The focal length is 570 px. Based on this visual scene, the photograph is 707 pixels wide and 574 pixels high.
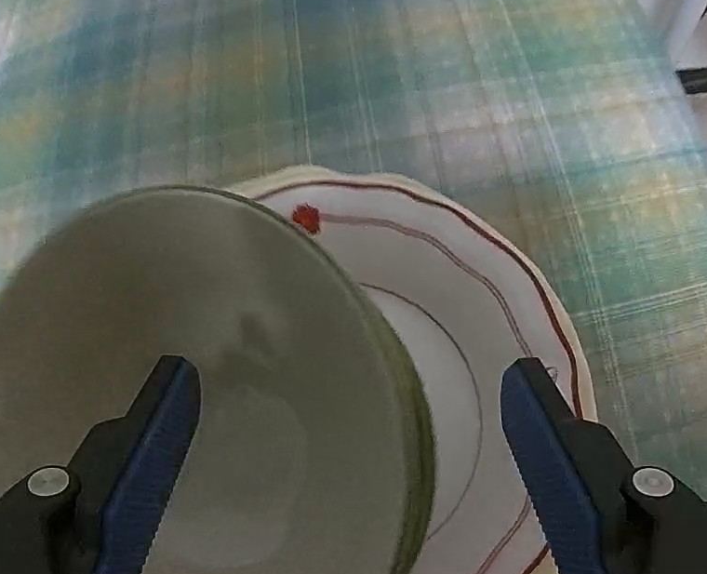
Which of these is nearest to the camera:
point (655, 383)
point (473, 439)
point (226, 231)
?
point (226, 231)

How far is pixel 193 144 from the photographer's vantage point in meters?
0.301

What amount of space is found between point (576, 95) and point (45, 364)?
27.0cm

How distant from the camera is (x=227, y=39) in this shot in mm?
322

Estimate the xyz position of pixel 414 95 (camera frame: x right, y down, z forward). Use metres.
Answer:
(0.032, -0.100, 0.287)

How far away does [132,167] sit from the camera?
30.3 cm

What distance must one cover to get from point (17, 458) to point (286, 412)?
8.1cm

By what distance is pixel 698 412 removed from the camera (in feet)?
0.710

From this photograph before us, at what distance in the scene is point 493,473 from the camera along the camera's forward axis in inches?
7.55

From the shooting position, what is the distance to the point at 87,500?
0.075 meters

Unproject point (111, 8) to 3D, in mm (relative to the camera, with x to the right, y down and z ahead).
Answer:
(-177, -197, 353)

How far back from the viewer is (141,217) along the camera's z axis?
13.6 cm

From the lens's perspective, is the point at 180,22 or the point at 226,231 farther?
the point at 180,22

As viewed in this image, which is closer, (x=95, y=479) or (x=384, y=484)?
(x=95, y=479)

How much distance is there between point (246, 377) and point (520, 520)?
0.341ft

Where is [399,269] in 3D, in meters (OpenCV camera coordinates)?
(0.017, -0.007, 0.215)

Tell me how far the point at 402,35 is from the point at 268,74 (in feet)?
0.262

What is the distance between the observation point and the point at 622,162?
25.7 cm

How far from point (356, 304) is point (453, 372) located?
4.36 inches

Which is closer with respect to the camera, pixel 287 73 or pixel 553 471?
pixel 553 471

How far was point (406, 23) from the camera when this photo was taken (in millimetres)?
304

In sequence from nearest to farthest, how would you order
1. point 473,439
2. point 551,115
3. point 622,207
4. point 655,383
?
1. point 473,439
2. point 655,383
3. point 622,207
4. point 551,115

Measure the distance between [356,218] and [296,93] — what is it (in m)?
0.120
